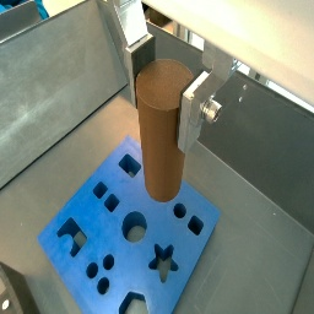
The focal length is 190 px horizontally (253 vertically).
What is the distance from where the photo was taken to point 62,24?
1.616 feet

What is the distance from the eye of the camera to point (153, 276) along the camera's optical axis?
0.29 meters

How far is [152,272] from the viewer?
0.30m

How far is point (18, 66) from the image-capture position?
0.45 meters

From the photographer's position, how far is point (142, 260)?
0.999 ft

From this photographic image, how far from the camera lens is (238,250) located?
0.36 metres

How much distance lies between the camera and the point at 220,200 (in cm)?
40.6

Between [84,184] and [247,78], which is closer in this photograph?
[247,78]

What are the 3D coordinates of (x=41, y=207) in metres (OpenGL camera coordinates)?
(-0.242, -0.082, -0.408)

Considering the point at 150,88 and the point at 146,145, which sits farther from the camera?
the point at 146,145

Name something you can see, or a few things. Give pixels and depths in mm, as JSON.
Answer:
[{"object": "cylinder", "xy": [160, 142], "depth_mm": 139}, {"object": "blue block", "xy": [110, 233], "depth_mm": 326}]

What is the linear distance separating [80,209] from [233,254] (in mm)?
290

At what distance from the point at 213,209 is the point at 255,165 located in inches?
4.91

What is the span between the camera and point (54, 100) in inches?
19.26

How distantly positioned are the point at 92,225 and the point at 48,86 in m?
0.31

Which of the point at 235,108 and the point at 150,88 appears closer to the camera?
the point at 150,88

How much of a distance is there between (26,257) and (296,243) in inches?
20.17

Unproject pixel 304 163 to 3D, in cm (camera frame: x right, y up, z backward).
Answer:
(25.3, -0.9, -31.7)
